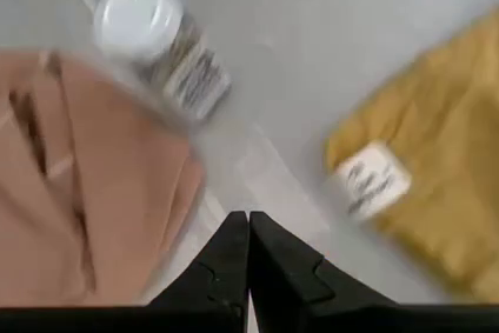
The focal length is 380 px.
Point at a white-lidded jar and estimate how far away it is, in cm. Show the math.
Pixel: (148, 33)
Edge pixels: (139, 76), (188, 14)
Size in the image = sqrt((188 - 139)^2 + (76 - 14)^2) = 79 px
Actual size: about 4.2 cm
Depth = focal length * actual size / size in the image = 380 * 4.2 / 79 = 20.2 cm
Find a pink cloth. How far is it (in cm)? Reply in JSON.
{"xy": [44, 180], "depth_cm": 27.0}
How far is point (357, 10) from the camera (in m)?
0.272
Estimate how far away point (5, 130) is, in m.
0.281
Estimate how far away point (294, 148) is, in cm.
26.2
